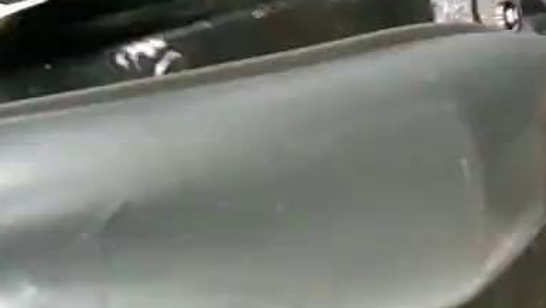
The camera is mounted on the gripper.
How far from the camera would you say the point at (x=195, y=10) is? About 93 mm.
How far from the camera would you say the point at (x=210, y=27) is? About 92 mm.
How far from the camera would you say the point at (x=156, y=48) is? About 90 mm.
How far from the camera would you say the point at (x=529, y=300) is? About 123 mm.
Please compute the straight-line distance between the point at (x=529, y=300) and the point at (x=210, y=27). About 82 mm.
